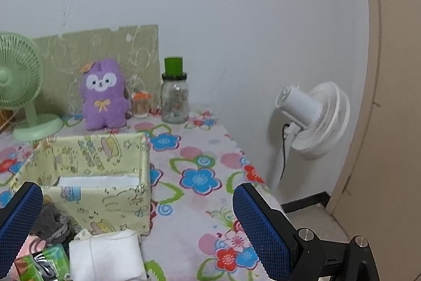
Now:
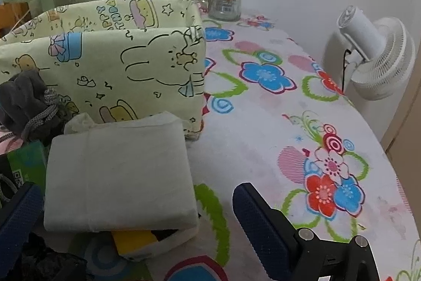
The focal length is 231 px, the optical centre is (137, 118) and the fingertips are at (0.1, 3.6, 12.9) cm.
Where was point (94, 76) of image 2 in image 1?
[87, 208]
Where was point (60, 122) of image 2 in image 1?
[69, 232]
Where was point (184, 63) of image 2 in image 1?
[136, 202]
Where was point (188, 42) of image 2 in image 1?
[137, 193]
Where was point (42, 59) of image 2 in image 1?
[56, 198]
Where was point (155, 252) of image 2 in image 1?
out of view
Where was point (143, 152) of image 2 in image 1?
[118, 250]
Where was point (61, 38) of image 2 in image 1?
[68, 190]
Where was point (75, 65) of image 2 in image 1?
[76, 203]
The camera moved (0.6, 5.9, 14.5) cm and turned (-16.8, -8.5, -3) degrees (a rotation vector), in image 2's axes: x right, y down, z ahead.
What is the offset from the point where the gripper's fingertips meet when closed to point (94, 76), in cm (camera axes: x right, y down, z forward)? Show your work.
Match in image 1: (87, 208)
Lens distortion: too large to triangulate
Depth ≈ 16.3 cm
Right of the camera ≈ -3.1 cm
Down from the camera ≈ -3.1 cm
From the fingertips = (right, down, depth) − fingertips = (-3.1, -3.1, 16.3) − (0.1, 3.6, 12.9) = (-3.2, -6.7, 3.4) cm
Would the fingertips close on that exact spot? no
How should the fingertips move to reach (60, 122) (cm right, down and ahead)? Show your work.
Match in image 1: (69, 232)
Lens distortion: too large to triangulate
Depth ≈ 17.3 cm
Right of the camera ≈ -6.0 cm
Down from the camera ≈ 0.3 cm
From the fingertips = (right, down, depth) − fingertips = (-6.0, 0.3, 17.3) − (0.1, 3.6, 12.9) = (-6.1, -3.3, 4.4) cm
Would the fingertips close on that exact spot? no
